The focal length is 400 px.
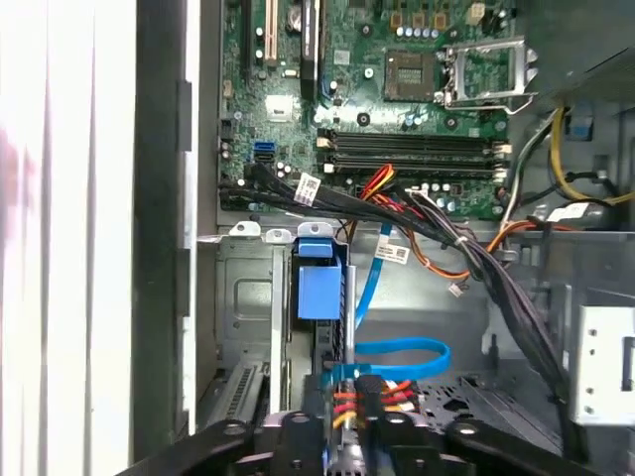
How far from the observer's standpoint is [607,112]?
343mm

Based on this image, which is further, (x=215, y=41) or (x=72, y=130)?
(x=72, y=130)

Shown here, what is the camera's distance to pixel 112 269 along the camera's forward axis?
1.136 ft

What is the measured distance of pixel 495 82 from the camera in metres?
0.33

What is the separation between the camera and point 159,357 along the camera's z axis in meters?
0.18

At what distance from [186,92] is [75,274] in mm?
247

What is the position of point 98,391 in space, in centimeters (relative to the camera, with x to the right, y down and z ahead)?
(-19.4, 13.4, 35.0)

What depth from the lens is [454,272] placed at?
1.142 ft

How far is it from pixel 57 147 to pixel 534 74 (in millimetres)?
406

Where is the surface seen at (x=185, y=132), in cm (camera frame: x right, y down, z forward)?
(-5.9, -5.0, 17.9)

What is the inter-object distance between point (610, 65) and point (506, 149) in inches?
3.42

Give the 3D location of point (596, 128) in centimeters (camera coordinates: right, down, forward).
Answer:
(25.1, -10.2, 34.7)

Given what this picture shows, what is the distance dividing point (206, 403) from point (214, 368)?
0.06 m

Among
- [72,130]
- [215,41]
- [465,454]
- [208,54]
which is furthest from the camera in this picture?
[72,130]

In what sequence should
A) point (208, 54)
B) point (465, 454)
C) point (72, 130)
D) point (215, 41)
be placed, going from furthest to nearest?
1. point (72, 130)
2. point (215, 41)
3. point (208, 54)
4. point (465, 454)

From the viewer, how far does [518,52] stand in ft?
1.03

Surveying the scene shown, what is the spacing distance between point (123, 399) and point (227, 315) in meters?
0.12

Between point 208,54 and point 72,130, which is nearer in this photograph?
point 208,54

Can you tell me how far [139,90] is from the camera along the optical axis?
0.17 m

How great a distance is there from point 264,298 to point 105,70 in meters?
0.24

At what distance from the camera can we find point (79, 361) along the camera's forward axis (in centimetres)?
34.9

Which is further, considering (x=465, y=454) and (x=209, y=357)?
(x=209, y=357)

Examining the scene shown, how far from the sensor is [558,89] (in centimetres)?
28.9
